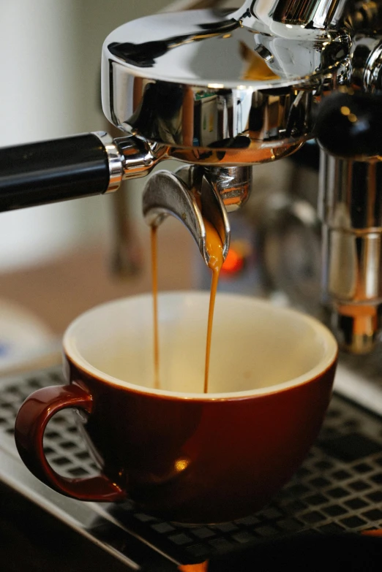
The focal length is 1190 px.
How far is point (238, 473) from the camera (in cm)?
40.6
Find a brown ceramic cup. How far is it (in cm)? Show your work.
Pixel: (184, 419)
Endpoints: (15, 432), (331, 380)
Apparent span = √((331 - 15)² + (432 - 380)²) = 320 px
Physical span ≈ 11.1 cm
Depth = focal length × physical span / apparent span = 1190 × 11.1 / 320 = 41.3 cm
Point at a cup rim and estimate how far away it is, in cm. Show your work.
Pixel: (185, 395)
Endpoints: (62, 347), (336, 353)
Apparent span = √((336 - 62)² + (353 - 347)²) = 274 px
Physical span ≈ 9.6 cm
Depth = focal length × physical span / apparent span = 1190 × 9.6 / 274 = 41.7 cm
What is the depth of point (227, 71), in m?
0.36
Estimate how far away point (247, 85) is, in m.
0.36
